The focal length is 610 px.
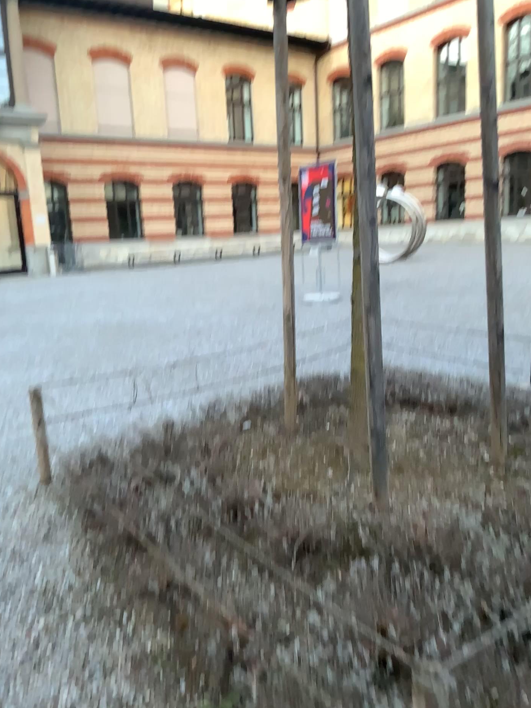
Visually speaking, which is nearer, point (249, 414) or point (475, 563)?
point (475, 563)

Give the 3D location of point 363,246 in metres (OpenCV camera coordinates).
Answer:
(0.48, -0.53, 2.99)

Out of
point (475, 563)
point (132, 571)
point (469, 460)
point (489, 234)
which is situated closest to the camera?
point (475, 563)

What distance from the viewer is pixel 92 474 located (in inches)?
125

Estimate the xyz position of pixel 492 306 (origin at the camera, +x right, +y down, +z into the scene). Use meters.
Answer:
(1.04, -0.22, 2.78)

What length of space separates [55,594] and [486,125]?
2.71 meters

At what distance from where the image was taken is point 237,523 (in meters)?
2.70

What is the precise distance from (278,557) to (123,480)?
0.96m

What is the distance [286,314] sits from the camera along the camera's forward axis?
3.68m

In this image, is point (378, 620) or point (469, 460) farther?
point (469, 460)

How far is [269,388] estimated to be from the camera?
4127 mm

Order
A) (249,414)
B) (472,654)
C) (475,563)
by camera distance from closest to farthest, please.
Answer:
(472,654) < (475,563) < (249,414)

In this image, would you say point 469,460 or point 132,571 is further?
point 469,460

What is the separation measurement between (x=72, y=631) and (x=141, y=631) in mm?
268

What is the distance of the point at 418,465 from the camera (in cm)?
311

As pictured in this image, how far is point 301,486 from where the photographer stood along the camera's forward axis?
2904 mm

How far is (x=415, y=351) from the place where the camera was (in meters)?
4.93

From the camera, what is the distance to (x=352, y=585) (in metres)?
2.10

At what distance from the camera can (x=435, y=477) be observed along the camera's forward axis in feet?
9.69

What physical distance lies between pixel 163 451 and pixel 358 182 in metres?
1.66

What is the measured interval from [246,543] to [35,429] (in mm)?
1671

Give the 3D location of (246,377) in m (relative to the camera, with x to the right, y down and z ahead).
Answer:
(-0.14, 0.17, 4.38)

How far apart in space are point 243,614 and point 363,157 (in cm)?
207
